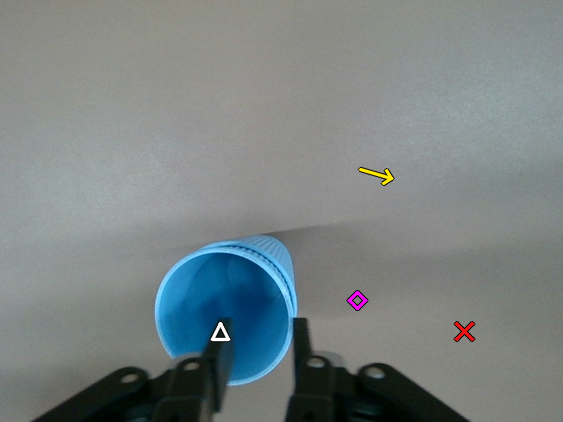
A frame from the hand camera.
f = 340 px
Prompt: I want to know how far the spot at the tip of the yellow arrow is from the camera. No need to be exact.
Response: 12 in.

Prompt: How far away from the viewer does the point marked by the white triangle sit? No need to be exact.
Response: 6 in.

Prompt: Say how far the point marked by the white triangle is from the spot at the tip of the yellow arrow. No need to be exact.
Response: 8 in.

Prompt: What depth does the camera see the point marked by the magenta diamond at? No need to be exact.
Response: 12 in.

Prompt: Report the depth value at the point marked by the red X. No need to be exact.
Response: 12 in.

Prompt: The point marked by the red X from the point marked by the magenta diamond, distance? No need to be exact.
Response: 4 in.

